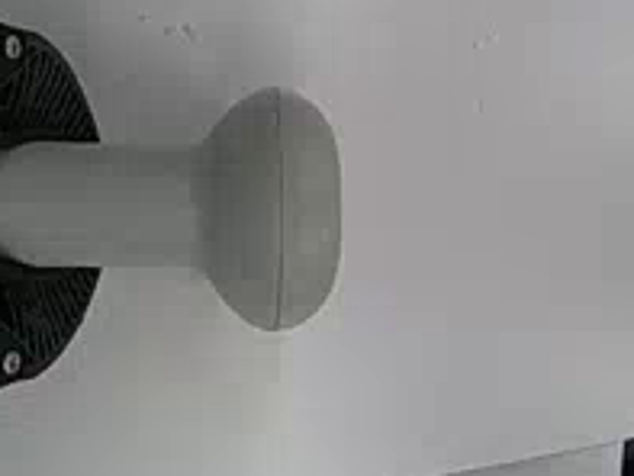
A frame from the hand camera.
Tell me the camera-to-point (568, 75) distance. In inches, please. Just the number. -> 15.6
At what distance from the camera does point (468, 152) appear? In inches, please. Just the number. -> 13.5
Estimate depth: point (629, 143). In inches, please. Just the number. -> 17.4
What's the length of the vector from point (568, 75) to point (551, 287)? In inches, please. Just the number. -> 4.8
